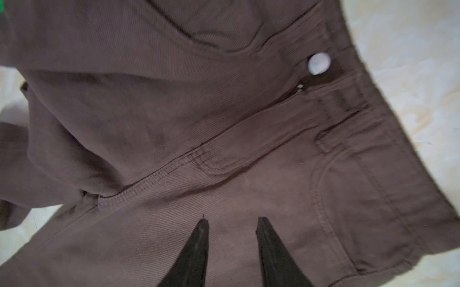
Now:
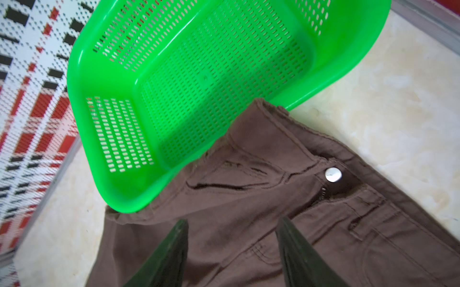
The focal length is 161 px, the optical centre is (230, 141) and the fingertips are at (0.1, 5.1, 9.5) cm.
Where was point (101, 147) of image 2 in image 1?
out of view
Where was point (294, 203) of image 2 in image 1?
[258, 102]
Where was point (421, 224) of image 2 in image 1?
[397, 138]
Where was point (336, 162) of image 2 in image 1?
[329, 44]
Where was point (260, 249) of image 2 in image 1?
[202, 156]
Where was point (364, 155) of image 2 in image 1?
[360, 52]
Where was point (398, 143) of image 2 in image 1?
[402, 44]
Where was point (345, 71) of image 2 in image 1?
out of view
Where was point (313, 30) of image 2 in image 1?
out of view
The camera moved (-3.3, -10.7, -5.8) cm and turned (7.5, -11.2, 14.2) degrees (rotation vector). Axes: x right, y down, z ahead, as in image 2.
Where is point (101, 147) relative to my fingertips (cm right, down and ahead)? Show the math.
Same point in image 1: out of view, so can't triangulate
Estimated depth ≈ 25.1 cm
Right of the camera ≈ -20.0 cm
Down from the camera ≈ 0.8 cm
Offset = (right, down, depth) − fingertips = (-20.0, 0.8, 25.1) − (0.1, 5.1, 9.5) = (-20.1, -4.3, 15.6) cm
Between the fingers? no
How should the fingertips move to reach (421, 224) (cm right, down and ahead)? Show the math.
Same point in image 1: (397, 138)
Lens distortion: small
Without the rotation = (397, 138) rotated by (-7.5, 11.2, -14.2) degrees = (471, 105)
Shift in y = 105 − 224 = -119 px
Pixels from centre = 105 − 141 = -36 px
Depth = (focal length × move down − pixels from centre × move ahead) ÷ shift = (161 × (-10.7) − (-36) × (-5.8)) ÷ (-119) = (-1722.7 − 208.8) ÷ (-119) = -1931.5 ÷ (-119) = 16.2 cm
Right of the camera ≈ 19.3 cm
Down from the camera ≈ 7.8 cm
Offset = (right, down, depth) − fingertips = (19.3, 7.8, 16.2) − (0.1, 5.1, 9.5) = (19.2, 2.7, 6.7) cm
Between the fingers? no
